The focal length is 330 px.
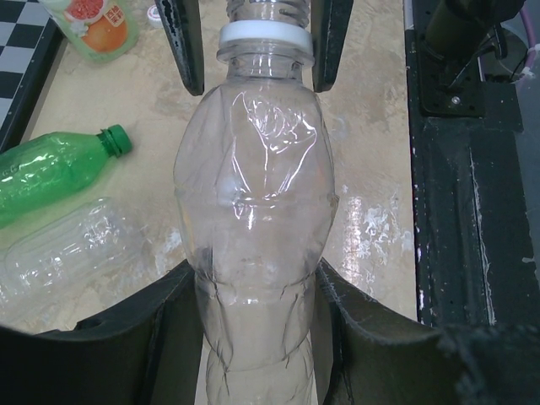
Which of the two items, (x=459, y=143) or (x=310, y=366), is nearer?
(x=310, y=366)

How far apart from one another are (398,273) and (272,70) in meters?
0.27

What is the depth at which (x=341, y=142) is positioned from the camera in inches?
14.41

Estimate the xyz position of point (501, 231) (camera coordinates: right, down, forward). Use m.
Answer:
(0.225, 0.026, 0.324)

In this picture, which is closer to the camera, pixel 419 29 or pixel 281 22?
pixel 281 22

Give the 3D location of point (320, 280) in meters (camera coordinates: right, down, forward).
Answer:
(0.015, 0.025, 0.108)

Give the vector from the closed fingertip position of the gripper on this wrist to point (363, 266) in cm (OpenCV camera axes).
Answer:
(9.4, 3.5, 17.2)

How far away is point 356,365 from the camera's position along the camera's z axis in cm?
6.1

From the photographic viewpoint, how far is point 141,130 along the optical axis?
1.214 ft

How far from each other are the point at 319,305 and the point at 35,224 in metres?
0.34

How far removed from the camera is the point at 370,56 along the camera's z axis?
0.41 metres

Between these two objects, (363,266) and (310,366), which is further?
(363,266)

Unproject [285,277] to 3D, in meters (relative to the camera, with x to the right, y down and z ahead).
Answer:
(0.003, 0.020, 0.093)

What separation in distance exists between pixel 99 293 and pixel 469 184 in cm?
38.7

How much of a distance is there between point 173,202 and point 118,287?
0.319 ft

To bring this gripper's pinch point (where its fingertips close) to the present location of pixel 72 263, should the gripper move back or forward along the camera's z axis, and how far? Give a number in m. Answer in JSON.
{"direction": "forward", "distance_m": 0.122}

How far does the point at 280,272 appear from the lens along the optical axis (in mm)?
93

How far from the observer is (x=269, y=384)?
3.86 inches

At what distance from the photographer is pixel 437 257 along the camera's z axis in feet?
1.05

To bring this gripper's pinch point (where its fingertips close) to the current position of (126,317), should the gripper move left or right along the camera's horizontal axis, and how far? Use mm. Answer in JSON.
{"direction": "left", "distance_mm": 27}

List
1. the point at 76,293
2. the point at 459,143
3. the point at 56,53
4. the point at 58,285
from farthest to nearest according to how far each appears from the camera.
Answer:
the point at 56,53 > the point at 459,143 > the point at 76,293 > the point at 58,285

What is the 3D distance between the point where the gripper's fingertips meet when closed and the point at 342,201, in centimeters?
21.1

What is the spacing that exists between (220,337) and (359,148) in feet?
1.00

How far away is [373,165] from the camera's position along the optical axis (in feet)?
1.17

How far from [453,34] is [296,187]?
1.208 ft

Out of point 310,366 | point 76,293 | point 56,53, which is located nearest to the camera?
point 310,366

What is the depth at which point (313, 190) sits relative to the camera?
0.09 m
